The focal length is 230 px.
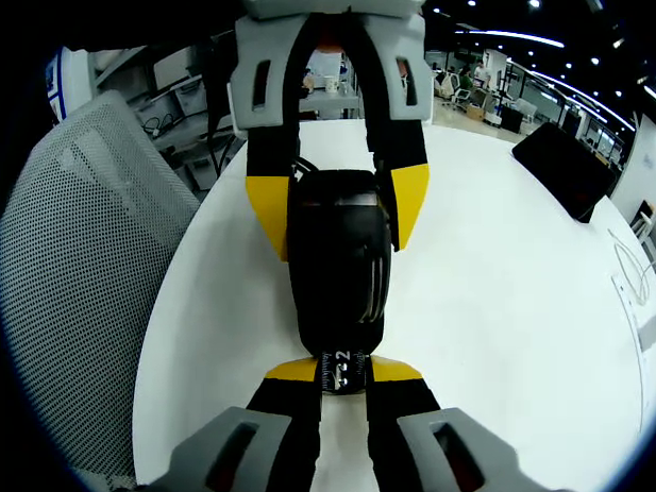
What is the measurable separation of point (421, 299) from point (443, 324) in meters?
0.025

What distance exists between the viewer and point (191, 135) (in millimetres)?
840

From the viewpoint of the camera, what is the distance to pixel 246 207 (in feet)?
0.748

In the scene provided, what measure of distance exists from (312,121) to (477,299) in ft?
1.435

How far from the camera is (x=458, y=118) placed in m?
2.971

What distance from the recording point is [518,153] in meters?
0.326

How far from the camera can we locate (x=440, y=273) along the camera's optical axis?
6.27 inches

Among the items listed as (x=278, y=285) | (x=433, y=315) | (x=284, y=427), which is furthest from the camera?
(x=278, y=285)

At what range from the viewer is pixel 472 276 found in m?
0.155

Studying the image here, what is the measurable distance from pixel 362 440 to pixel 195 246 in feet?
0.692

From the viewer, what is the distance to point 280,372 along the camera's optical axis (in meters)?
0.082

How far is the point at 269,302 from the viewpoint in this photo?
15.2cm

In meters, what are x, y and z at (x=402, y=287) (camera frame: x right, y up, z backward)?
(0.053, -0.030, -0.154)

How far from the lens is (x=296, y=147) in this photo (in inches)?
3.69

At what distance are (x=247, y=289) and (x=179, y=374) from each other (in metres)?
0.085

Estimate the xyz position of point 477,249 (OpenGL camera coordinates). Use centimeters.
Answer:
(13.6, -0.2, -17.4)

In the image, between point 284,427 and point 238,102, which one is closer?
point 284,427

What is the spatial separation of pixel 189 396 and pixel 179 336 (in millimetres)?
48

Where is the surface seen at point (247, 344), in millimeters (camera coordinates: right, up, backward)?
(-53, -64, -130)

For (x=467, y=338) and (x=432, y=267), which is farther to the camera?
(x=432, y=267)

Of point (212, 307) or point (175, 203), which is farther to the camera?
point (175, 203)

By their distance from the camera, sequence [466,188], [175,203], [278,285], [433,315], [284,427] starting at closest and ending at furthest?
1. [284,427]
2. [433,315]
3. [278,285]
4. [175,203]
5. [466,188]

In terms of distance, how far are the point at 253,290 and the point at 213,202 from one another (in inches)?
5.66
